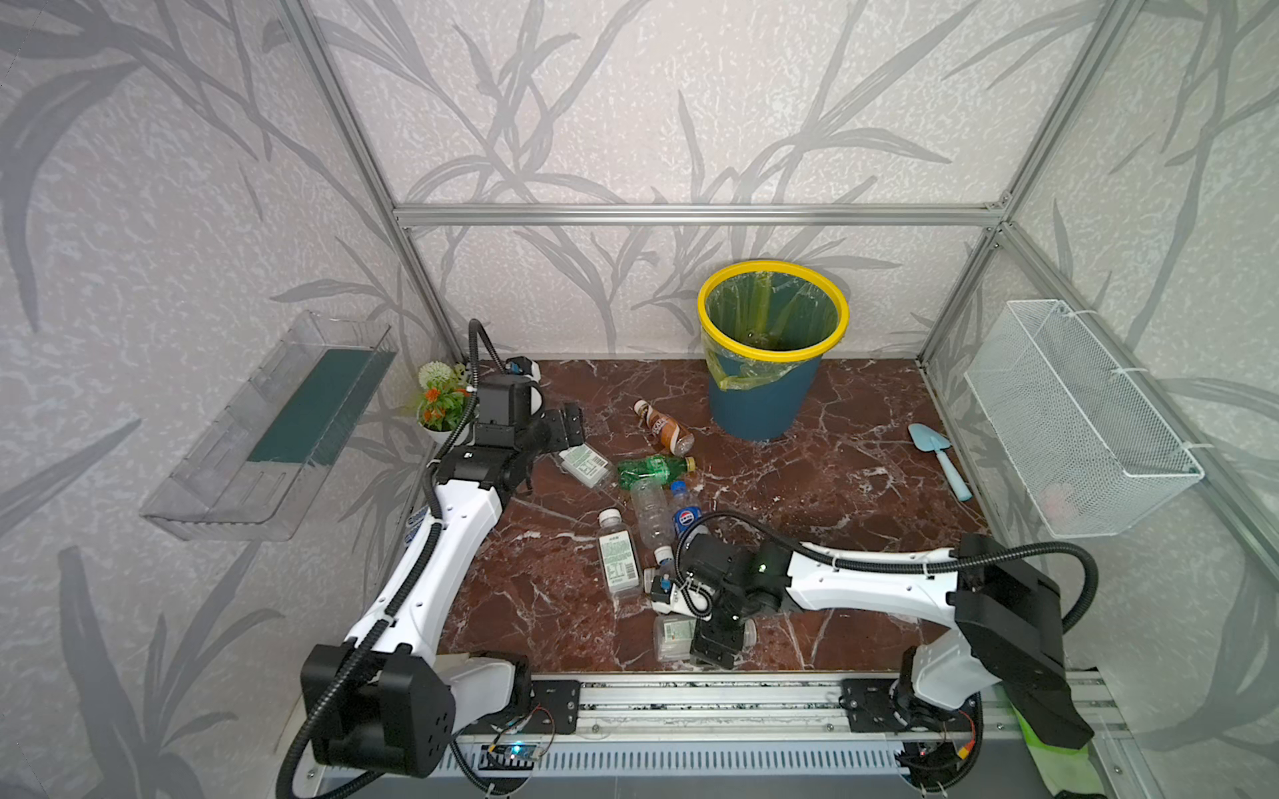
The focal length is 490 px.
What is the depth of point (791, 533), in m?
0.940
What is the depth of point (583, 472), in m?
0.981
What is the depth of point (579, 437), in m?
0.745
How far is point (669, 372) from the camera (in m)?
1.217
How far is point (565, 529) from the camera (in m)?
0.947
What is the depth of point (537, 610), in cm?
84.9
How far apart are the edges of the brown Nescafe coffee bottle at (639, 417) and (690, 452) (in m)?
0.138
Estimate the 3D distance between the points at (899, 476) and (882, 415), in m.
0.164
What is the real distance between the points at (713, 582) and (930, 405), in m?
0.786
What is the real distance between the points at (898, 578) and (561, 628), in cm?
57.8
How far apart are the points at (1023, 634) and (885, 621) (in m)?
0.448
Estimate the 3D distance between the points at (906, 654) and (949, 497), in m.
0.429
